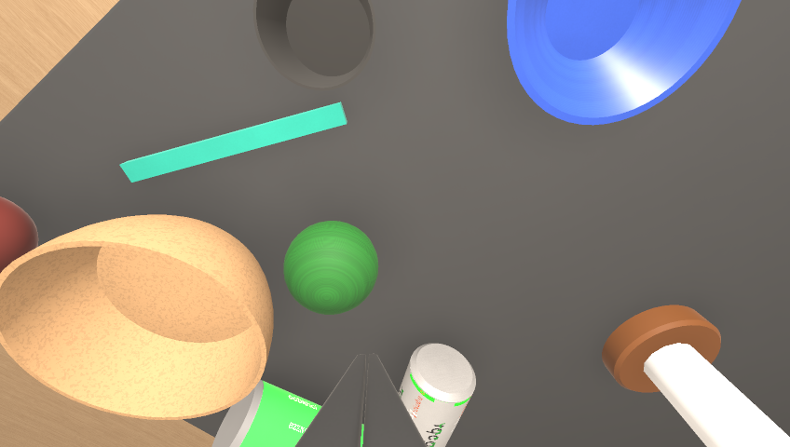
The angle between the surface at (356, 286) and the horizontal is 36°.
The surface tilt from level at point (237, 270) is 83°.
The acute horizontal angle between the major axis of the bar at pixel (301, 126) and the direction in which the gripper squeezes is 14°.
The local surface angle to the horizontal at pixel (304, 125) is 0°.
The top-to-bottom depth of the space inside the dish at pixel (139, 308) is 5.1 centimetres.
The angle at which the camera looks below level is 62°.
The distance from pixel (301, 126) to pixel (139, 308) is 18.1 centimetres.
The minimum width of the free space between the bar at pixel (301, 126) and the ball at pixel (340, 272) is 5.0 centimetres.
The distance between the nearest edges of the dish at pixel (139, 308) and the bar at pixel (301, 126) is 1.9 centimetres.
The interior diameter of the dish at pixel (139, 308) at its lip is 13.2 centimetres.
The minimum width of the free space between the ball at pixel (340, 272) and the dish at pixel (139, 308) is 1.6 centimetres.
